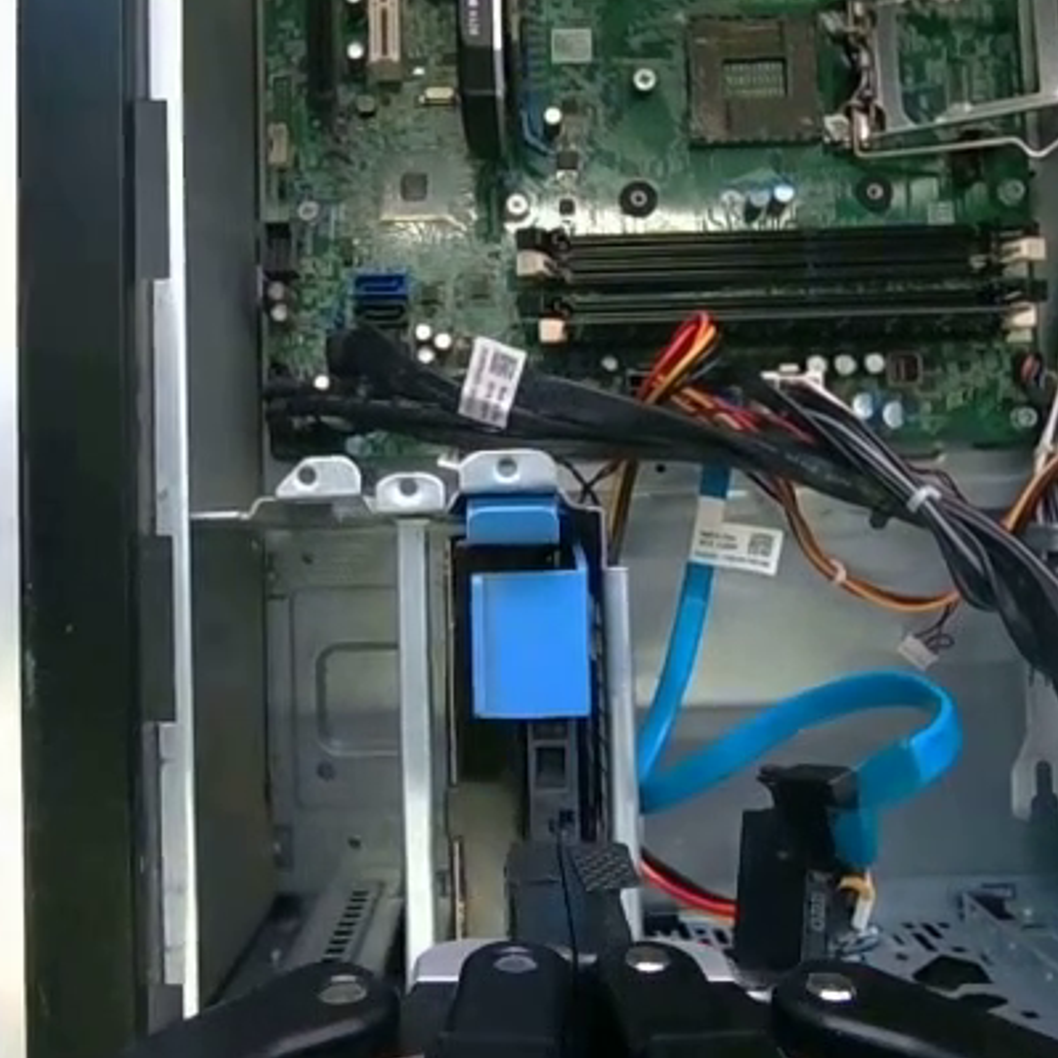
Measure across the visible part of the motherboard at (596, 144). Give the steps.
Physical size ≈ 23.8 cm
Edge pixels: (263, 144), (1032, 144)
Apparent size = 1032 − 263 = 769 px
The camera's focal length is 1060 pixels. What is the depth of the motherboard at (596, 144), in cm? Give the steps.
Distance = focal length × physical size / apparent size = 1060 × 23.8 / 769 = 32.8 cm
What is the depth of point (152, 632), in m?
0.18
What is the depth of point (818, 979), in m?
0.10
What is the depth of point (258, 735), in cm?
32.6
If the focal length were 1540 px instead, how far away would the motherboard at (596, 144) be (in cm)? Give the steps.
Distance = focal length × physical size / apparent size = 1540 × 23.8 / 769 = 47.7 cm
